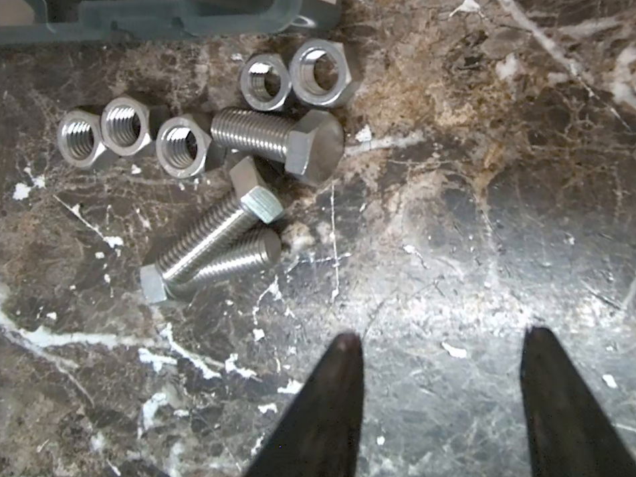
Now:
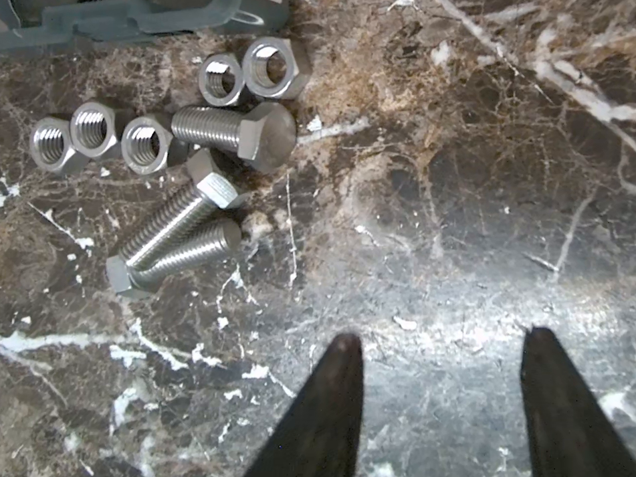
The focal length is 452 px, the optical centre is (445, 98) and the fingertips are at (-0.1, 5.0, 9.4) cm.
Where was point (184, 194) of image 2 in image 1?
[225, 205]
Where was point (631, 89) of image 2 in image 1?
out of view
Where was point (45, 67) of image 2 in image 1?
[73, 54]
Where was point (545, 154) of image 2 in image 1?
[618, 184]
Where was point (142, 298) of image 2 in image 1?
[174, 305]
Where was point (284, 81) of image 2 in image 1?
[335, 89]
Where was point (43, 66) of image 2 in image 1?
[71, 53]
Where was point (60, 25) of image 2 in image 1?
[97, 21]
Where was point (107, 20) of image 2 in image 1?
[149, 19]
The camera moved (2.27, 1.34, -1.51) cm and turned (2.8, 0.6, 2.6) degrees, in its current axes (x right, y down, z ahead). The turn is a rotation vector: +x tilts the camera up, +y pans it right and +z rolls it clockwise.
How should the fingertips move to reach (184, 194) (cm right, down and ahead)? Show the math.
Same point in image 1: (225, 205)
Lens distortion: small
With the camera's turn undone = (225, 205) rotated by (-2.8, -0.6, -2.6) degrees = (222, 239)
Shift in y = 239 - 194 = 45 px
Pixels from centre = 239 - 98 = 141 px
Depth = (focal length × move down - pixels from centre × move ahead) / shift = (452 × 1.34 - 141 × (-1.51)) / 45 = (605.68 - (-212.91)) / 45 = 818.59 / 45 = 18.2 cm
Right of the camera ≈ -10.5 cm
Down from the camera ≈ 3.6 cm
From the fingertips = (right, down, depth) - fingertips = (-10.5, 3.6, 18.2) - (-0.1, 5.0, 9.4) = (-10.4, -1.4, 8.8) cm
Would the fingertips close on that exact spot? no
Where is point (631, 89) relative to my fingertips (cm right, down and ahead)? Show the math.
Same point in image 1: out of view, so can't triangulate
Depth ≈ 16.9 cm
Right of the camera = (x - centre x) × depth / focal length = (631 - 445) × 16.9 / 452 = 7.0 cm
Down from the camera = (y - centre y) × depth / focal length = (89 - 98) × 16.9 / 452 = -0.3 cm
From the fingertips = (right, down, depth) - fingertips = (7.0, -0.3, 16.9) - (-0.1, 5.0, 9.4) = (7.1, -5.3, 7.5) cm
Would the fingertips close on that exact spot? no
